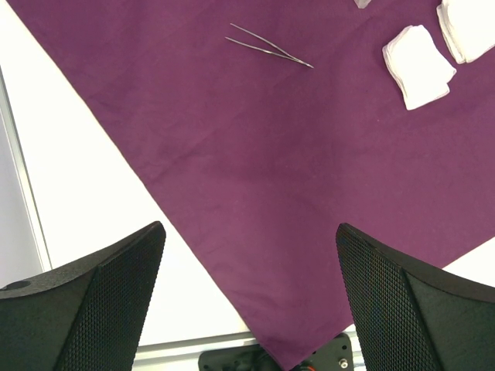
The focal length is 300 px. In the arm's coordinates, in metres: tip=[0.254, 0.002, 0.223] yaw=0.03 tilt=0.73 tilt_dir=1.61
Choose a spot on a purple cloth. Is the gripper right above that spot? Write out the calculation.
Purple cloth: pixel (260, 150)
Where the gripper would land: (252, 181)
Gap right in the image ≈ 0.009 m
Gap up in the image ≈ 0.037 m
Image right, in the arm's axes = (cos(yaw), sin(yaw)) = (cos(0.03), sin(0.03)) = (1.000, 0.030)
Image up, in the arm's axes = (-sin(yaw), cos(yaw)) = (-0.030, 1.000)
Move = gap right · image right + gap up · image up = 0.009 · (1.000, 0.030) + 0.037 · (-0.030, 1.000) = (0.008, 0.037) m
New position = tip + move = (0.254, 0.002) + (0.008, 0.037) = (0.262, 0.039) m
Distance to move = √(0.008² + 0.037²) = 0.038 m
Lined up (within 0.02 m)? 0.038 ≥ 0.02, so no
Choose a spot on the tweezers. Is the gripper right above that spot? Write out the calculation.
Tweezers: pixel (286, 54)
Where the gripper would land: (252, 181)
Gap right in the image ≈ 0.036 m
Gap up in the image ≈ 0.143 m
Image right, in the arm's axes = (cos(yaw), sin(yaw)) = (cos(0.03), sin(0.03)) = (1.000, 0.030)
Image up, in the arm's axes = (-sin(yaw), cos(yaw)) = (-0.030, 1.000)
Move = gap right · image right + gap up · image up = 0.036 · (1.000, 0.030) + 0.143 · (-0.030, 1.000) = (0.032, 0.144) m
New position = tip + move = (0.254, 0.002) + (0.032, 0.144) = (0.286, 0.146) m
Distance to move = √(0.032² + 0.144²) = 0.148 m
Lined up (within 0.02 m)? 0.148 ≥ 0.02, so no
